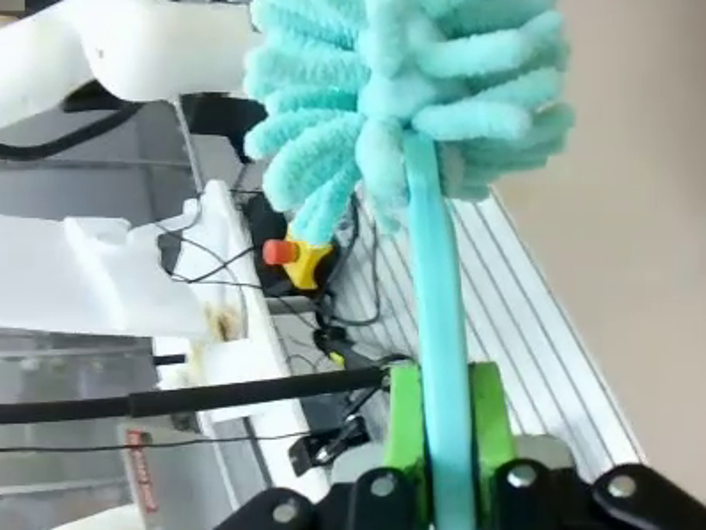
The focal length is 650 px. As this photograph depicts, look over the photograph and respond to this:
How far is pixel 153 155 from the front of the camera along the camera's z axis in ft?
10.47

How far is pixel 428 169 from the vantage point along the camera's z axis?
140mm

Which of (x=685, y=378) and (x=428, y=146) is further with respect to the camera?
(x=685, y=378)

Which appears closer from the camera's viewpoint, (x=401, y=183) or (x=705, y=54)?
(x=401, y=183)

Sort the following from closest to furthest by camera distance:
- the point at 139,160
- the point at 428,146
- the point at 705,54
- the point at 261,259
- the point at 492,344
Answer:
the point at 428,146 → the point at 705,54 → the point at 492,344 → the point at 261,259 → the point at 139,160

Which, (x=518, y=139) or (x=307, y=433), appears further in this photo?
(x=307, y=433)

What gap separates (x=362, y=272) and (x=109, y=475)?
2.09m

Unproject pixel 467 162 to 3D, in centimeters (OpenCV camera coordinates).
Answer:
(2.8, -2.5, 15.2)

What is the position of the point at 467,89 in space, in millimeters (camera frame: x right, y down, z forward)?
(26, -39, 140)

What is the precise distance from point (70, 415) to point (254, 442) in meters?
0.47

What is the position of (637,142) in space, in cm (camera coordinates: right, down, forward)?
(17.5, -7.4, 36.5)

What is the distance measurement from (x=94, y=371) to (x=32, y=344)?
0.31 meters

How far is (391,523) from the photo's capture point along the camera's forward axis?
0.319ft

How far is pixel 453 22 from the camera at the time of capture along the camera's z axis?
0.14m

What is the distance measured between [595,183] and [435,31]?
296 mm

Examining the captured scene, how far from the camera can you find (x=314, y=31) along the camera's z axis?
0.15 metres

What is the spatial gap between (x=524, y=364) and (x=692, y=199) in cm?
32.2

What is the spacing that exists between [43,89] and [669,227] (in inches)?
23.88

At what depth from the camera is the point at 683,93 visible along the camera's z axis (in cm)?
33.3

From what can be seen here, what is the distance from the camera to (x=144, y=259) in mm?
968

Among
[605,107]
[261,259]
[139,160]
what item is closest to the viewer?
[605,107]

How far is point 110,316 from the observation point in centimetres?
76.8

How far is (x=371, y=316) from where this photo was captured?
861mm
